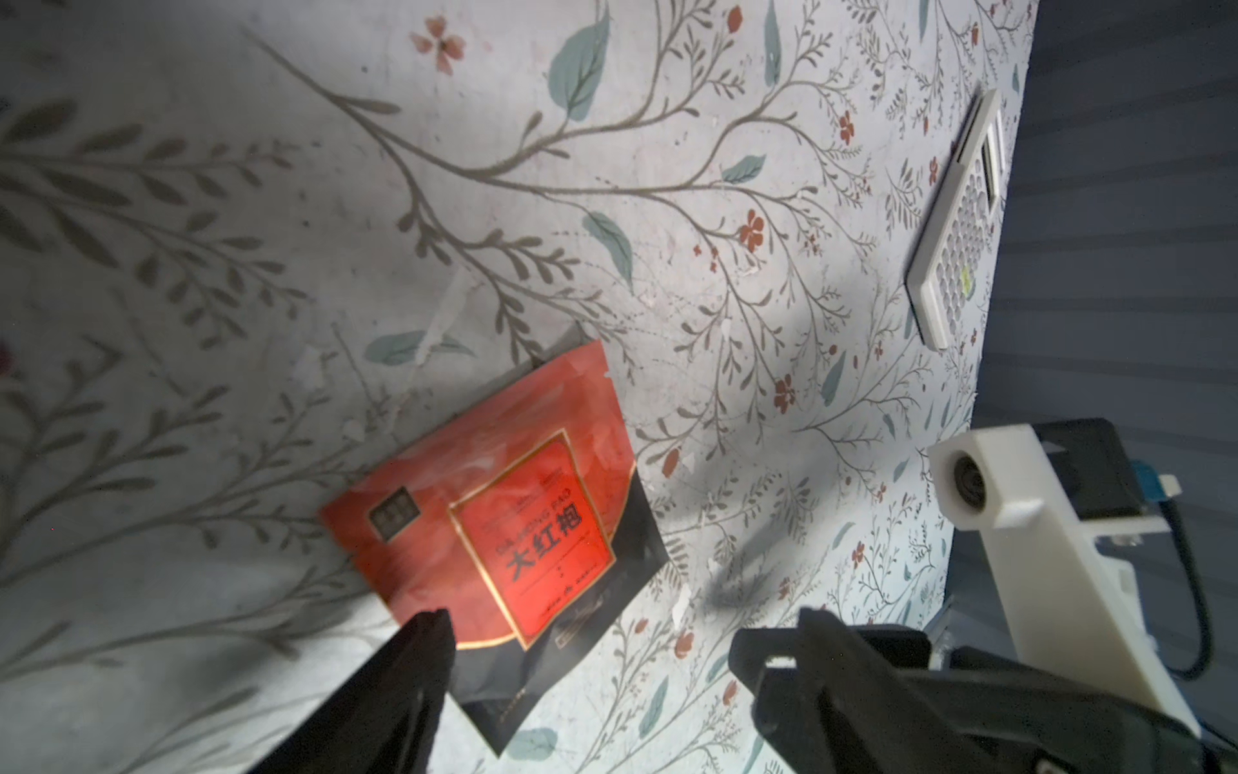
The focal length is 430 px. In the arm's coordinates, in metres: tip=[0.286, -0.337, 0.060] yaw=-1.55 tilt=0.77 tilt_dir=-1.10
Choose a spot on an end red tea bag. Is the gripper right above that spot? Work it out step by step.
End red tea bag: at (500, 525)
Spot straight below the gripper: (526, 555)
Offset right in the picture ≈ -0.007 m
Offset up in the picture ≈ 0.011 m
Picture right, in the arm's axes = (cos(yaw), sin(yaw)) = (cos(-1.55), sin(-1.55)) = (0.021, -1.000)
Picture up, in the arm's axes = (-sin(yaw), cos(yaw)) = (1.000, 0.021)
Move = offset right × picture right + offset up × picture up = -0.007 × (0.021, -1.000) + 0.011 × (1.000, 0.021) = (0.011, 0.007) m
Target = tip + move = (0.286, -0.337) + (0.011, 0.007) = (0.297, -0.330) m
Distance to move = √(0.011² + 0.007²) = 0.013 m
Lined up (within 0.02 m)? 0.013 < 0.02, so yes
